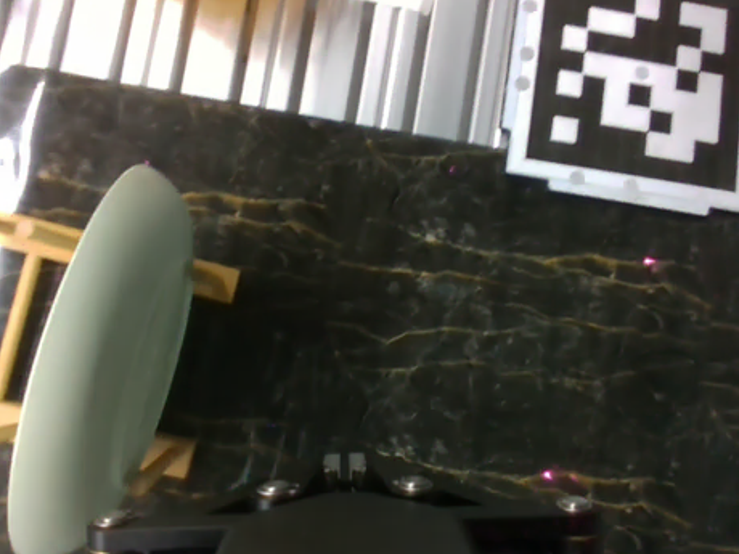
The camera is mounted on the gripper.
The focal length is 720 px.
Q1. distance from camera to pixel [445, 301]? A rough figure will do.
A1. 19 inches.

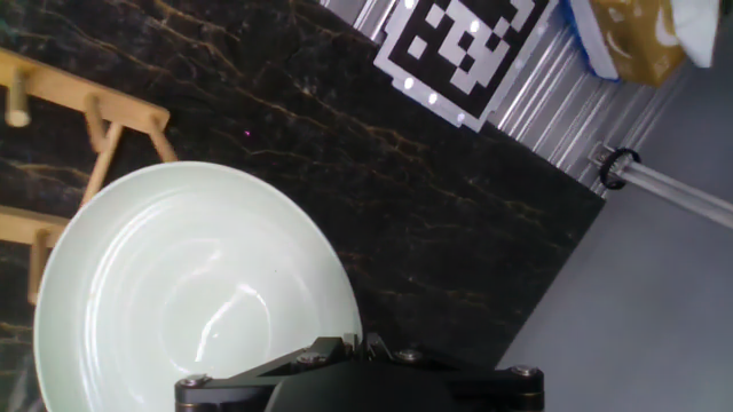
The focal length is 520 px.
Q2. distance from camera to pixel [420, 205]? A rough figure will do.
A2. 24 inches.

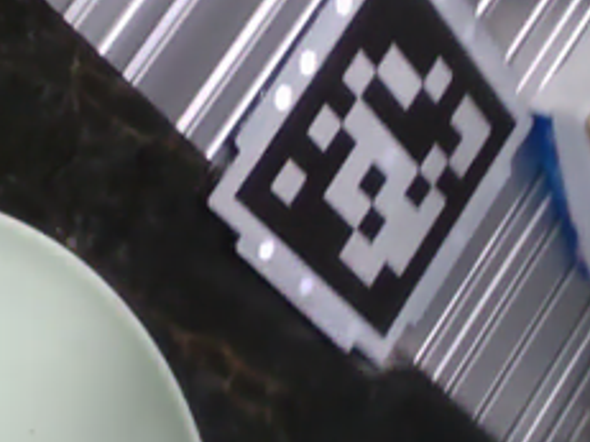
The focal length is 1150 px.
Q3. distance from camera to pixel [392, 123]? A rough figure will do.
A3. 24 inches.

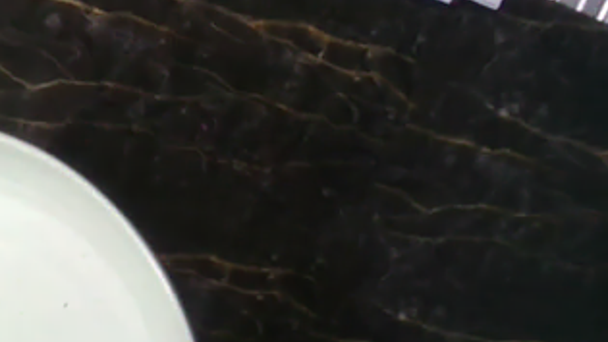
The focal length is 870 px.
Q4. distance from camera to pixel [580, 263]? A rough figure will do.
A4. 24 inches.

